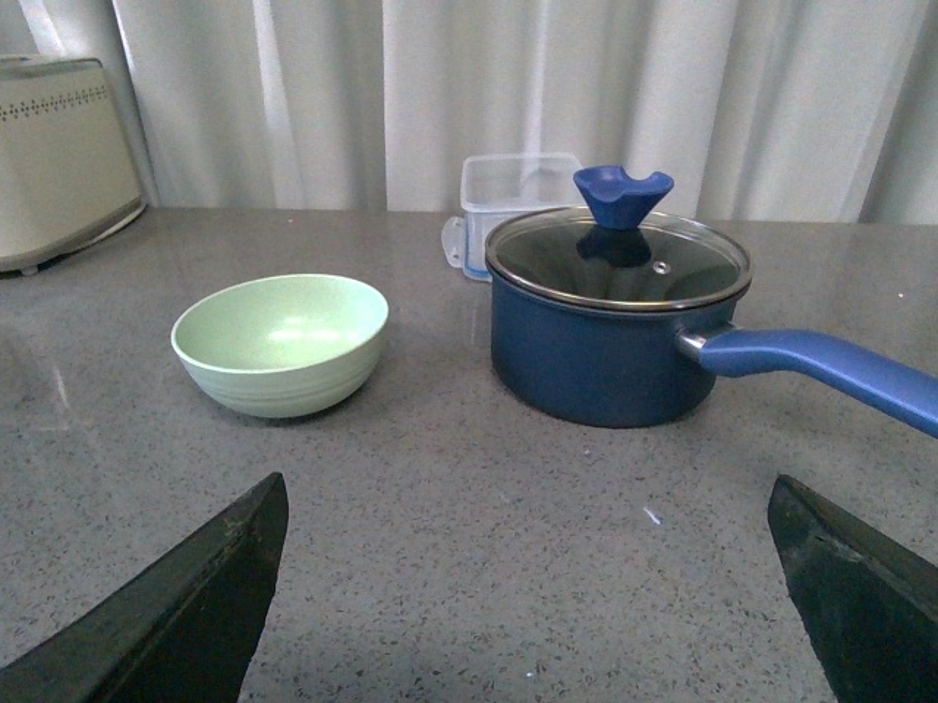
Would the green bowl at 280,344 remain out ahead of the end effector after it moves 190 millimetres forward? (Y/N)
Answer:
Y.
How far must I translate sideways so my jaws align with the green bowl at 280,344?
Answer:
Roughly 149 millimetres to the left.
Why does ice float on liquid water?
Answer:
Ice is less dense than liquid water because its molecules spread out into an open structure when they freeze.
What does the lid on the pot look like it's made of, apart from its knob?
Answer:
Glass with a metal rim
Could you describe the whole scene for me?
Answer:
A pale green bowl and a dark blue lidded pot with a long blue handle sit on a grey speckled surface. Behind the pot is a clear plastic container, and a cream-coloured object is partly visible at the left edge. A white curtain hangs in the background, and two dark gripper fingers reach in from the bottom corners.
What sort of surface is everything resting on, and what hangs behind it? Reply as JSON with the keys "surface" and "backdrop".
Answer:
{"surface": "grey speckled tabletop or counter", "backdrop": "white curtain"}
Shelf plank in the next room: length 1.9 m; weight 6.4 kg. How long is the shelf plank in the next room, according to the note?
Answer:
1.9 m
